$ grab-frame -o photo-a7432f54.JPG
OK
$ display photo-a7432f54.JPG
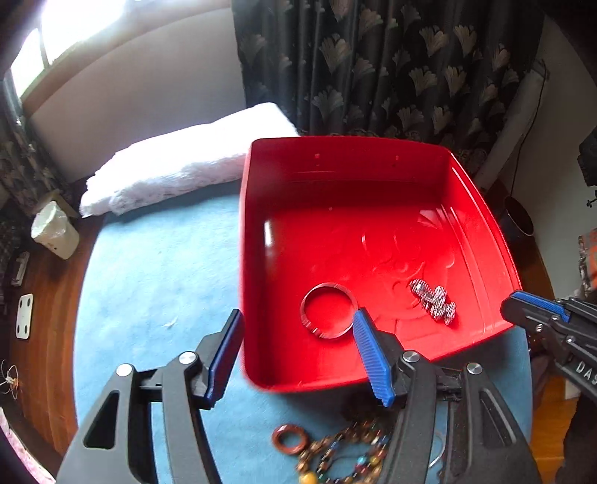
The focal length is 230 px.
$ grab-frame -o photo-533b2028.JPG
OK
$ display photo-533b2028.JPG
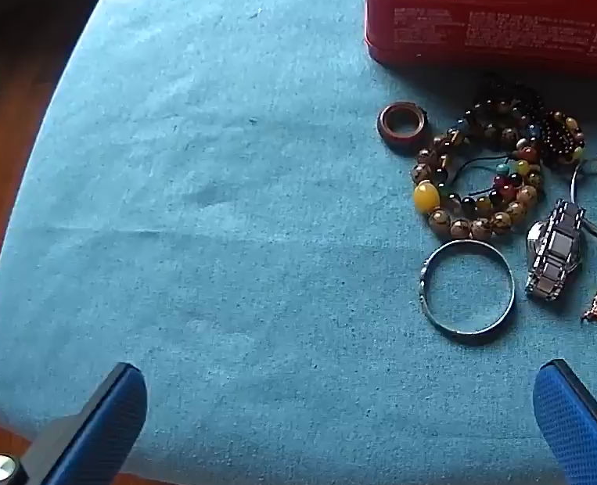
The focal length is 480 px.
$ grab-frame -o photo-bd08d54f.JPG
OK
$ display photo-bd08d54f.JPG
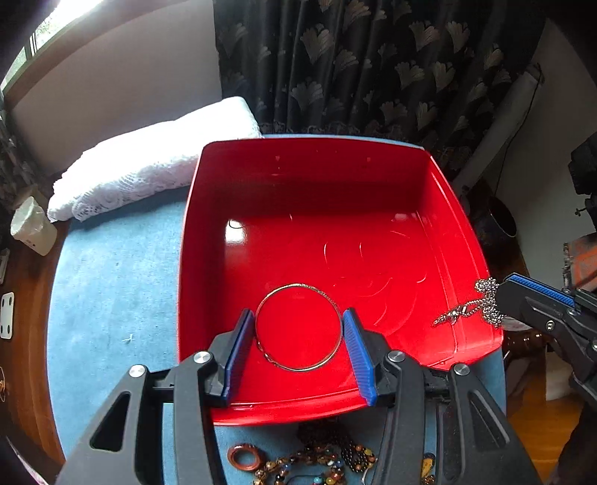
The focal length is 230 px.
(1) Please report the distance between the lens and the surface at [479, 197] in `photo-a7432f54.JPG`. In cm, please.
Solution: 20 centimetres
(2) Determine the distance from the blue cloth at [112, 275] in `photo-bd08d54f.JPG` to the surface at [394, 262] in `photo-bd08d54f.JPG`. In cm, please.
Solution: 31 centimetres
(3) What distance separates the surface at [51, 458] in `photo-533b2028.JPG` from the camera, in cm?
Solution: 7 centimetres
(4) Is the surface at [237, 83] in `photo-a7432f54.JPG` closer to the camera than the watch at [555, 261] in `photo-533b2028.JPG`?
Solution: no
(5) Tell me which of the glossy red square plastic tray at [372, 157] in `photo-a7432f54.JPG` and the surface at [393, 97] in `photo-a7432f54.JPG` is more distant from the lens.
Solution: the surface at [393, 97] in `photo-a7432f54.JPG`
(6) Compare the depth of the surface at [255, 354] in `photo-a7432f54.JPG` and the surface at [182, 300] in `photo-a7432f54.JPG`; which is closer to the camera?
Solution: the surface at [255, 354] in `photo-a7432f54.JPG`
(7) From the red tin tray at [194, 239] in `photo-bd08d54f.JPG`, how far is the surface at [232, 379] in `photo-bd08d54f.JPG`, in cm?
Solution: 12 centimetres
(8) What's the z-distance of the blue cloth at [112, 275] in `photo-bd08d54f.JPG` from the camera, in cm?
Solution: 19 centimetres
